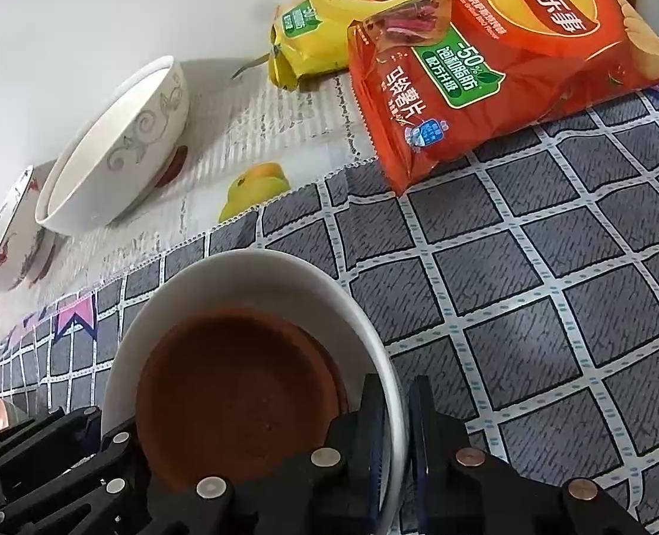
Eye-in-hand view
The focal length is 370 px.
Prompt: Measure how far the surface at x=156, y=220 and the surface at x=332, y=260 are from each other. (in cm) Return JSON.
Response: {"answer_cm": 16.1}

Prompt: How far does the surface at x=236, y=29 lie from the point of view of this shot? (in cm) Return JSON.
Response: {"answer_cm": 31.8}

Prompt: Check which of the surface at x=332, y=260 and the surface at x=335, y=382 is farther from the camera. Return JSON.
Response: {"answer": "surface at x=332, y=260"}

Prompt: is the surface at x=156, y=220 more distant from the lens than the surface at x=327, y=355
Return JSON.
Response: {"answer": true}

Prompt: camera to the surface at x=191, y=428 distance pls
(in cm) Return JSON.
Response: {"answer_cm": 11.4}

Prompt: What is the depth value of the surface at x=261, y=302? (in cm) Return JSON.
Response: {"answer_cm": 13.3}

